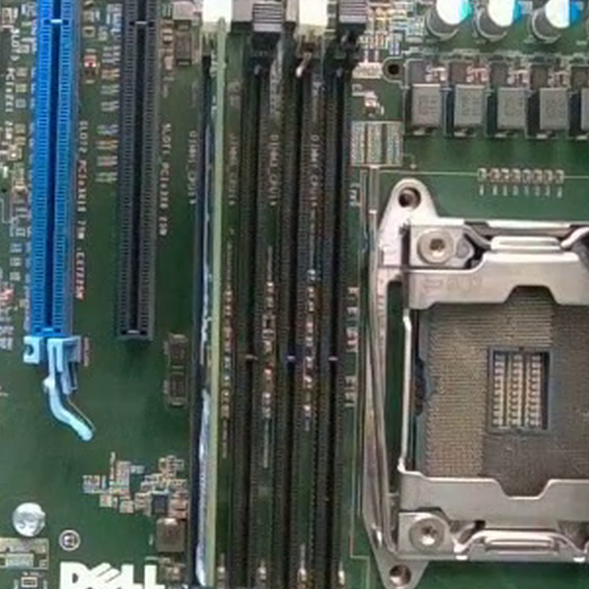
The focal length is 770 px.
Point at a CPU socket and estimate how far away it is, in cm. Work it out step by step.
Position in the image: (525, 406)
Endpoints: (526, 560), (532, 222)
Span in pixels = sqrt((532 - 526)^2 + (560 - 222)^2) = 338 px
Real span: about 8.4 cm
Depth = focal length * real span / span in pixels = 770 * 8.4 / 338 = 19.1 cm
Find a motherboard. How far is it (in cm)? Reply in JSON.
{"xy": [106, 229], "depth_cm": 19.5}
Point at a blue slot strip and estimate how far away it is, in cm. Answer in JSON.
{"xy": [51, 345], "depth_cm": 18.2}
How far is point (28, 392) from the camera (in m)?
0.195
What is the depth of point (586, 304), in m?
0.186
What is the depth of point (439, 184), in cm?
19.4
